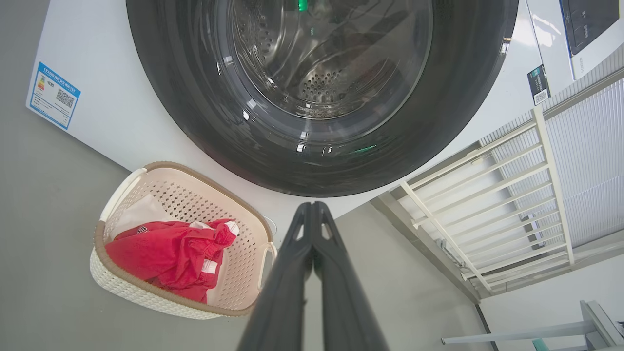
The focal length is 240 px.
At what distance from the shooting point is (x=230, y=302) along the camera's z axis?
0.499 metres

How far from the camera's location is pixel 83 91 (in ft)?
1.291

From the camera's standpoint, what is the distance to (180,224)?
0.447 m

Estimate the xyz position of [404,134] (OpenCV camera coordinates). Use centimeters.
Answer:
(16.0, -9.1, 41.3)

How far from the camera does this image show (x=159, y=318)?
43.7cm

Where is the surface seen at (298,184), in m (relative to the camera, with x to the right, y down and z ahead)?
(-0.028, -0.005, 0.460)

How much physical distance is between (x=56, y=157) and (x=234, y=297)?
0.436 m

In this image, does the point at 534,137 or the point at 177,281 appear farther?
the point at 534,137

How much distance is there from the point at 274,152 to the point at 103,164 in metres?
0.362

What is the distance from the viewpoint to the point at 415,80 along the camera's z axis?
1.227 feet

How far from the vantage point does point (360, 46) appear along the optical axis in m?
0.380

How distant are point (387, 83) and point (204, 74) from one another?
30.1 cm

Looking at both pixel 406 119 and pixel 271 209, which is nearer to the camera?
pixel 406 119

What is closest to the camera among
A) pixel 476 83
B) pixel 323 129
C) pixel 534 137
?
pixel 476 83

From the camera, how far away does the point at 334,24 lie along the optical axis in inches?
14.50

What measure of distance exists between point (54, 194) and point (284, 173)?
0.406 metres

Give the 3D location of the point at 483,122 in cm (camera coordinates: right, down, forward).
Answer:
(28.1, -10.7, 38.2)

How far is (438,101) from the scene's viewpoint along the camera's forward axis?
0.367m

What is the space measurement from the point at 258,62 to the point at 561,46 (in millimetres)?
441

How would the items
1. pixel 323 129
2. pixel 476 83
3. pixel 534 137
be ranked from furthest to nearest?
pixel 534 137 → pixel 323 129 → pixel 476 83

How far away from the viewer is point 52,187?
1.280 ft

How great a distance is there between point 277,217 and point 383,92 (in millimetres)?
353
